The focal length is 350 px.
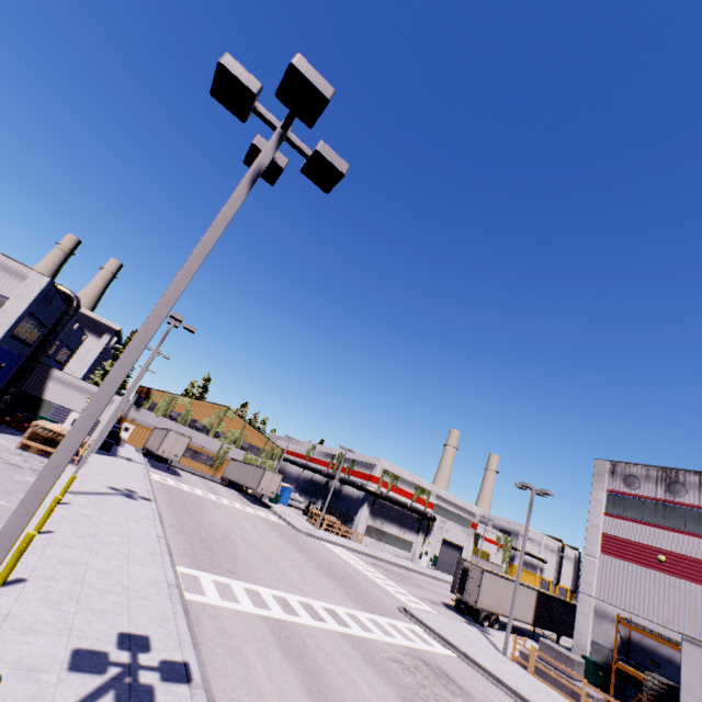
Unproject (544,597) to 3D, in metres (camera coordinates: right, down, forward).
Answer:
(17.21, 21.89, 31.20)

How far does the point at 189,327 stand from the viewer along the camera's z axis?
20.1 meters

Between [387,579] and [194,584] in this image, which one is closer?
[194,584]

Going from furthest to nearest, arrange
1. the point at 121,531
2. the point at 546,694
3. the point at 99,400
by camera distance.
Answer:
the point at 546,694
the point at 121,531
the point at 99,400

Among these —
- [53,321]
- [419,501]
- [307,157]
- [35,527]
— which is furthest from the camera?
[419,501]

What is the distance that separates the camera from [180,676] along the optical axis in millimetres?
7762

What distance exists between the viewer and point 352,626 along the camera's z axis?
15.9m

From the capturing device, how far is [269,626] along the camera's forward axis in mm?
12508

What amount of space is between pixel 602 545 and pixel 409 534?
29035 mm

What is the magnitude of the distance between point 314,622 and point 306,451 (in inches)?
2164

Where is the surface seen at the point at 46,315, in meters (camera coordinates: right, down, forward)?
(-23.63, -2.77, 27.25)

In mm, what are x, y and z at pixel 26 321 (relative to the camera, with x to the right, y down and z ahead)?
(-22985, -2061, 24891)

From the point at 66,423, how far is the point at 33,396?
10.6 ft

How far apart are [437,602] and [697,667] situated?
18123 millimetres

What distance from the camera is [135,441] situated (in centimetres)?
4894

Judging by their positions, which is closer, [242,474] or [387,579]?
[387,579]

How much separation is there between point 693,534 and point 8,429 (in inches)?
1887

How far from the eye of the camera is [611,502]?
89.1 feet

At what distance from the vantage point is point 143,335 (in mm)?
4461

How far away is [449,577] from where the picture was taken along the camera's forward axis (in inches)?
1945

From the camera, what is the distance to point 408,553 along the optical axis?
50031mm

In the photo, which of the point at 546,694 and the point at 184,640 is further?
the point at 546,694

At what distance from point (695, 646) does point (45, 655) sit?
23.6 m
